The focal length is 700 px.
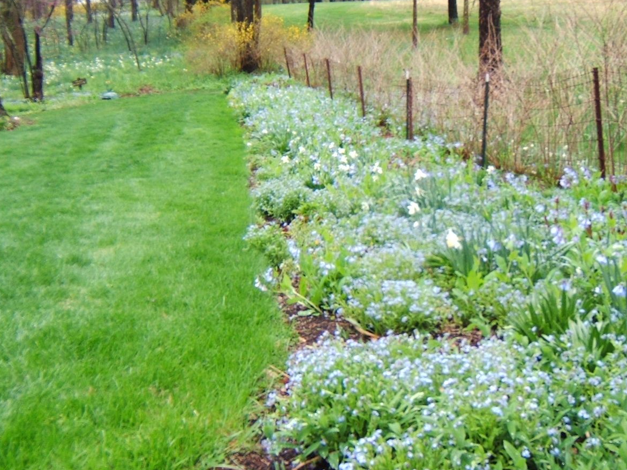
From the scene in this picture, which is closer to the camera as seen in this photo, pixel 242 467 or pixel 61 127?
pixel 242 467

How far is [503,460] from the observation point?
2.38 metres

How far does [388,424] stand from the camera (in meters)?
2.58

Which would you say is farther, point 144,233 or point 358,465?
point 144,233

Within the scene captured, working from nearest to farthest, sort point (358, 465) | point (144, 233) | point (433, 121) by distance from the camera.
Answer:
point (358, 465)
point (144, 233)
point (433, 121)

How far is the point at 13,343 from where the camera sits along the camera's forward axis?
3.62m

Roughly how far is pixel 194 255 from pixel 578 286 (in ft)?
9.02

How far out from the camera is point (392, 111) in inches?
383

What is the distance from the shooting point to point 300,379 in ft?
9.63

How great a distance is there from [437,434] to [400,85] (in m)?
7.74

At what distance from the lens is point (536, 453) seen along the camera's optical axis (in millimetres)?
2307

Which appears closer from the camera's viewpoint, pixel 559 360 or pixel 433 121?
pixel 559 360

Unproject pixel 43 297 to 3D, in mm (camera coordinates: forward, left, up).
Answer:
(4270, 1548, -365)

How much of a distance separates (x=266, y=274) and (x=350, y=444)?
1.75m

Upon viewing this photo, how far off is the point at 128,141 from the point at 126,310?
7.06 m

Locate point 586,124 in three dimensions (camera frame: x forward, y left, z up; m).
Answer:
(6.20, -2.49, 1.01)

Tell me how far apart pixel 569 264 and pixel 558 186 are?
2598 millimetres

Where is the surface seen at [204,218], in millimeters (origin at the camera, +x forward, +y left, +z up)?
(6013, 894, 141)

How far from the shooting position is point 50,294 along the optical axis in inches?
171

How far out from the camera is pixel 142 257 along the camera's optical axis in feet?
16.4

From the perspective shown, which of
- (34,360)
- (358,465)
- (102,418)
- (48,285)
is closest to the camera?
(358,465)

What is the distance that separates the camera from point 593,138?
6.03 metres

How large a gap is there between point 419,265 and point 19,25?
1937cm
